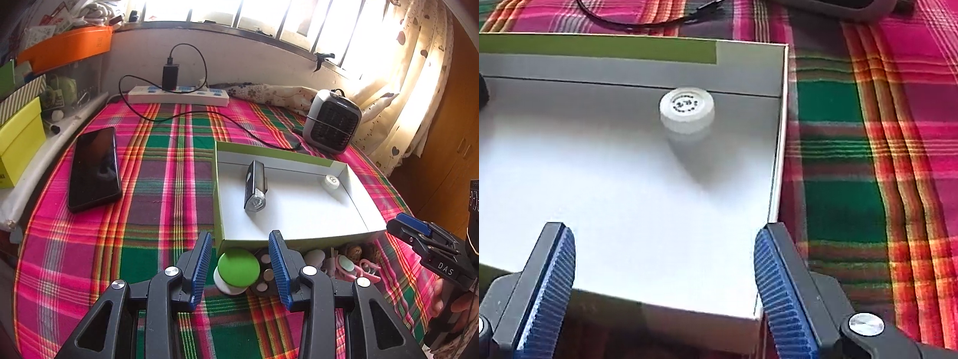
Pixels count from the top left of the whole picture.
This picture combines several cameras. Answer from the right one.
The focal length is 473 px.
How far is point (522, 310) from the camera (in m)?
0.08
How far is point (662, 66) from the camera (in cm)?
25.9
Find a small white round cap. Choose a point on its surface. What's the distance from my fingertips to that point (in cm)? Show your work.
Where the fingertips would meet: at (664, 245), depth ≈ 12.9 cm
Small white round cap: at (687, 113), depth ≈ 22.6 cm
Forward = object depth − fingertip depth = 22.6 − 12.9 = 9.7 cm
Right of the fingertips ≈ 1.2 cm
Down from the fingertips ≈ -3.8 cm
Distance = √(forward² + right² + down²) = √(9.7² + 1.2² + (-3.8)²) = 10.5 cm
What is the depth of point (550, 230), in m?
0.11
